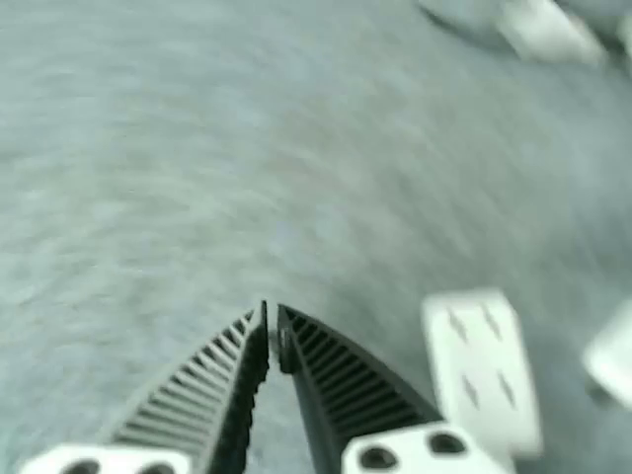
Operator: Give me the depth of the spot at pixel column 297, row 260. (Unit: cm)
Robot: 19.4
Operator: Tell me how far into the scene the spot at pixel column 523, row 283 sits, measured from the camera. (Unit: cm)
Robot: 17.8
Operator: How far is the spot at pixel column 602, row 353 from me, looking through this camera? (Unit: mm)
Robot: 165
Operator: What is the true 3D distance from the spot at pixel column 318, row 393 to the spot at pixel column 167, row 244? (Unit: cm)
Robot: 13.8
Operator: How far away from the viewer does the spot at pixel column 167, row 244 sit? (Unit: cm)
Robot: 20.6
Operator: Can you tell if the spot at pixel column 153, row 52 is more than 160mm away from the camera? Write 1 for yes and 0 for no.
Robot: 1
